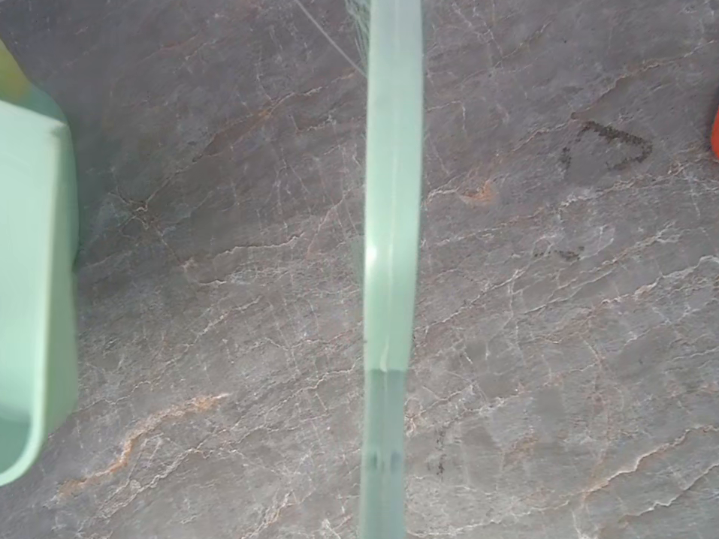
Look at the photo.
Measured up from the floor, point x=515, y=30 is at 0.0 cm.
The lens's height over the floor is 31.3 cm.
